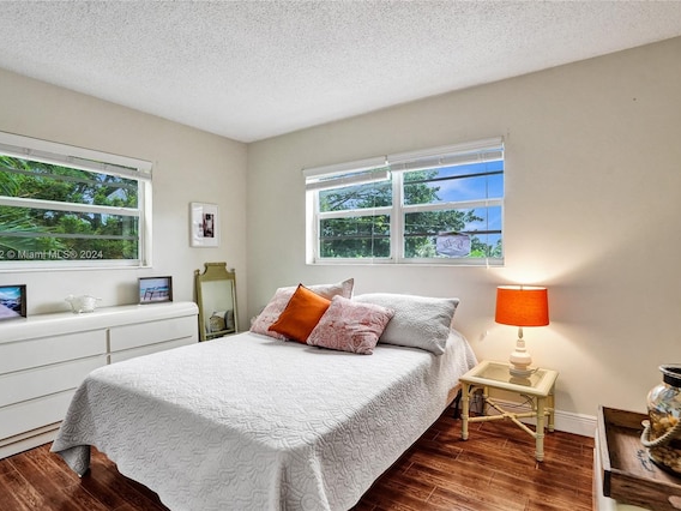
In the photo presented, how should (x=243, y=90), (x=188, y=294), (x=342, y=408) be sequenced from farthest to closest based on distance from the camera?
(x=188, y=294), (x=243, y=90), (x=342, y=408)

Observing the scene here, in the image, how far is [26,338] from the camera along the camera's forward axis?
233cm

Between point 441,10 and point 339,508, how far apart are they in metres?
2.35

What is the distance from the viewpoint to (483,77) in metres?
2.75

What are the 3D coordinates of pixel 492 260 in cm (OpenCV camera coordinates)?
(116, 4, 291)

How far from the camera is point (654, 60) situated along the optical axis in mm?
2332

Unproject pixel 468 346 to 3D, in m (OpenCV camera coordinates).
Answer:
(0.96, 0.68, 2.86)

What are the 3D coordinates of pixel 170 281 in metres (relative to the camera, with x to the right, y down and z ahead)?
(-1.59, 0.24, 3.50)

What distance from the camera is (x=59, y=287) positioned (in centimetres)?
282

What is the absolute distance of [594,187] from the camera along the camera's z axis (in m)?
2.50

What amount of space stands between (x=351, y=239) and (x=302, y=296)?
103 centimetres

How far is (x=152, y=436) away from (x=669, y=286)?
2904 millimetres

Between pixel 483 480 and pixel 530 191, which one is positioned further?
pixel 530 191

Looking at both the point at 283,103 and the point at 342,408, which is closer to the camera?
the point at 342,408

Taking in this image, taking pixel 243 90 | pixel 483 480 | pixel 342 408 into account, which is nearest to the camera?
pixel 342 408

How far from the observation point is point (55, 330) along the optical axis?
2448 mm

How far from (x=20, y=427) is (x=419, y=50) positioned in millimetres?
3414

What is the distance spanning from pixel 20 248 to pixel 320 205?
8.11 ft

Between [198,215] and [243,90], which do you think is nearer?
[243,90]

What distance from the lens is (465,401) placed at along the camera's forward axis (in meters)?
2.45

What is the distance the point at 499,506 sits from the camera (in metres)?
1.80

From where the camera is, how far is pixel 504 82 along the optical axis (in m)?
2.79

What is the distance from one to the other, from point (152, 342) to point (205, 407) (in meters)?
1.76
